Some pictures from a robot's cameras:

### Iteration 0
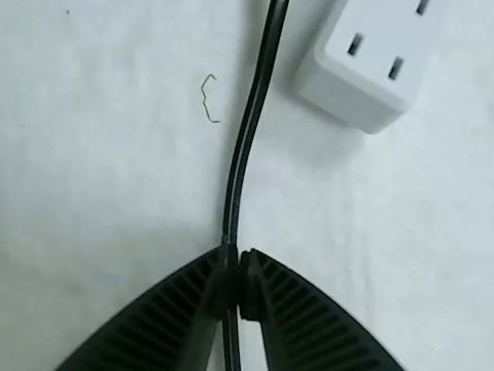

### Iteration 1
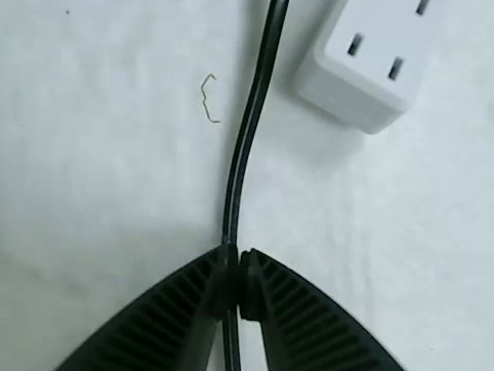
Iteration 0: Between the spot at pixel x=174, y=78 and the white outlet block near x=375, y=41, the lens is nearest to the white outlet block near x=375, y=41.

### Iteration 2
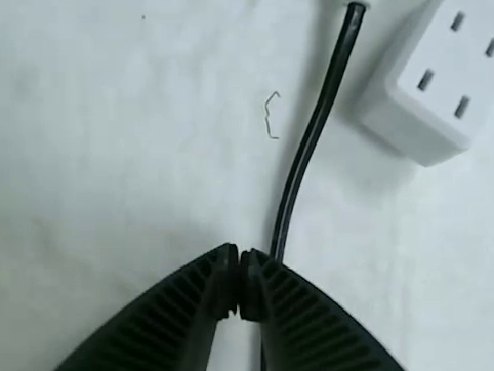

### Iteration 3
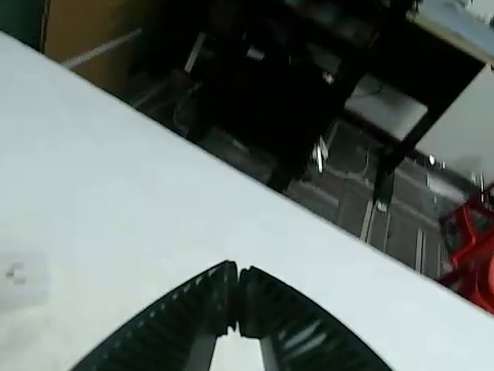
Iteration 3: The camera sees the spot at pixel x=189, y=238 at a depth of 40.8 cm.

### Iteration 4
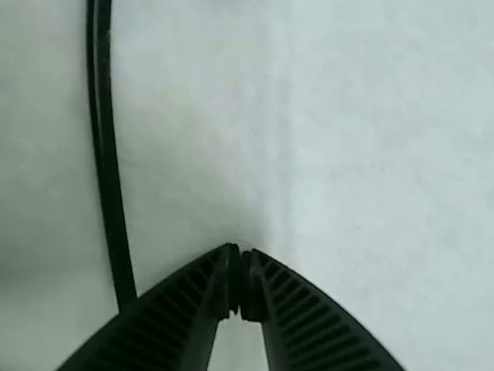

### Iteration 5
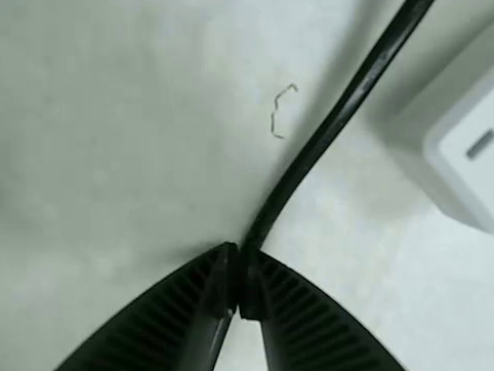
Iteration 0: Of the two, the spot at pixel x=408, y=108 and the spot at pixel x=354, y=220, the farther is the spot at pixel x=354, y=220.
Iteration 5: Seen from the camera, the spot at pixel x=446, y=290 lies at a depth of 12.7 cm.
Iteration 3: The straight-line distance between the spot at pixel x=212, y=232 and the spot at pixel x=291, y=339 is 33.2 cm.
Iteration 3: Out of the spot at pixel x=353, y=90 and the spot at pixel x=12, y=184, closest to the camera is the spot at pixel x=12, y=184.
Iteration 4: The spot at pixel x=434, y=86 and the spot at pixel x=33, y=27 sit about 9.2 cm from each other.
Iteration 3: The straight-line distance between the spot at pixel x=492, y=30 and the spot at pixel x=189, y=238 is 170.0 cm.
